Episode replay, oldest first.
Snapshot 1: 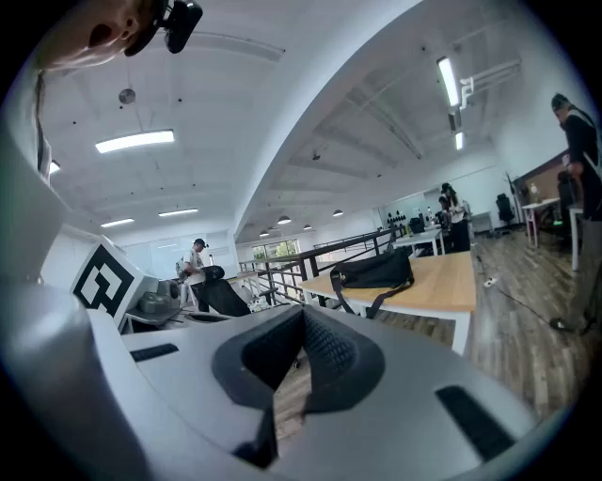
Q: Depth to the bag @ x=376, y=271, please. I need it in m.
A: 0.74 m
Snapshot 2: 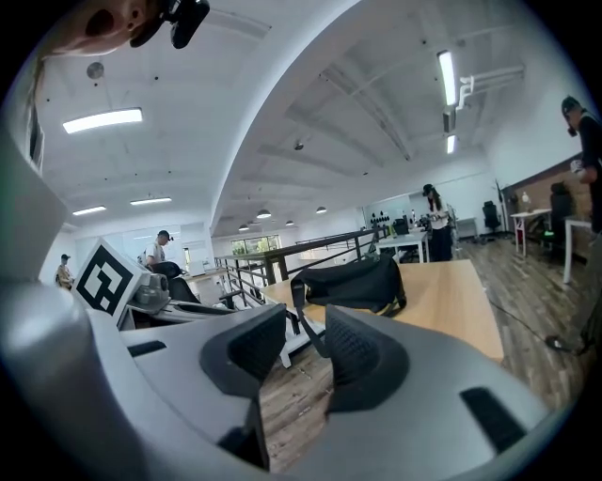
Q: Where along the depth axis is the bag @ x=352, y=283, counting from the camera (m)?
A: 0.54 m
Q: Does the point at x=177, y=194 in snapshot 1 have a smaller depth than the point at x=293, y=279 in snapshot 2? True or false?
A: false
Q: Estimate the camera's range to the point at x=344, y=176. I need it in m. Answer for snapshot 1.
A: 5.69 m
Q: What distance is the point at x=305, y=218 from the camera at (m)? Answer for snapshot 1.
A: 7.54 m
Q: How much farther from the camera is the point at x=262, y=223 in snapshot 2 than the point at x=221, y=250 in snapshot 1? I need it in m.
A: 2.06 m
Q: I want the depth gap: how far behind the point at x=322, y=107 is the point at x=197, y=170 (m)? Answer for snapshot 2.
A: 1.10 m
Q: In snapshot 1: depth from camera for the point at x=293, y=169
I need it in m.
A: 4.49 m
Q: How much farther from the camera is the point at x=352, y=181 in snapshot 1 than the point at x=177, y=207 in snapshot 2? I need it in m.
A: 2.35 m
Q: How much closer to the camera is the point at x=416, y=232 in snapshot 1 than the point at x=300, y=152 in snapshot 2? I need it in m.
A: 0.84 m
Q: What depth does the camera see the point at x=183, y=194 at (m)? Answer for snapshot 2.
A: 4.01 m
